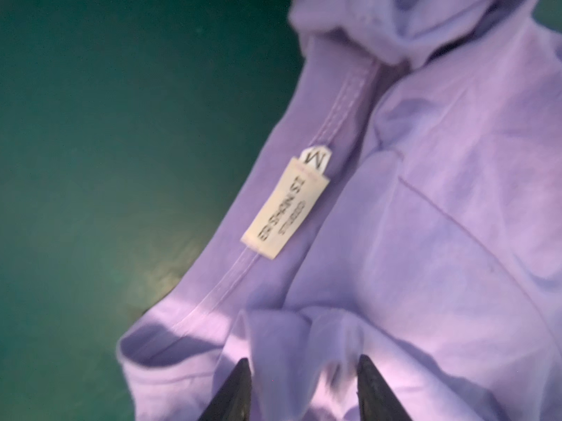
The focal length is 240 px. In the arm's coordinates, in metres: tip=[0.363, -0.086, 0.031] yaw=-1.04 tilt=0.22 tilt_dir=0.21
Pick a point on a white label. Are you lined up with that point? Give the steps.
White label: at (301, 185)
Spot straight below the gripper: (302, 345)
Gap right in the picture ≈ 0.000 m
Gap up in the picture ≈ 0.060 m
Picture right, in the arm's axes = (cos(yaw), sin(yaw)) = (cos(-1.04), sin(-1.04)) = (0.506, -0.862)
Picture up, in the arm's axes = (-sin(yaw), cos(yaw)) = (0.862, 0.506)
Move = gap right * picture right + gap up * picture up = 0.000 * (0.506, -0.862) + 0.060 * (0.862, 0.506) = (0.052, 0.030) m
Target = tip + move = (0.363, -0.086) + (0.052, 0.030) = (0.415, -0.056) m
Distance to move = sqrt(0.052^2 + 0.030^2) = 0.060 m
Lined up (within 0.02 m)? 0.060 >= 0.02, so no
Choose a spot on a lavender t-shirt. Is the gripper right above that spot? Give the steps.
Lavender t-shirt: at (460, 264)
Spot straight below the gripper: (302, 345)
Gap right in the picture ≈ 0.071 m
Gap up in the picture ≈ 0.027 m
Picture right, in the arm's axes = (cos(yaw), sin(yaw)) = (cos(-1.04), sin(-1.04)) = (0.506, -0.862)
Picture up, in the arm's axes = (-sin(yaw), cos(yaw)) = (0.862, 0.506)
Move = gap right * picture right + gap up * picture up = 0.071 * (0.506, -0.862) + 0.027 * (0.862, 0.506) = (0.059, -0.048) m
Target = tip + move = (0.363, -0.086) + (0.059, -0.048) = (0.422, -0.134) m
Distance to move = sqrt(0.059^2 + (-0.048)^2) = 0.076 m
Lined up (within 0.02 m)? 0.076 >= 0.02, so no
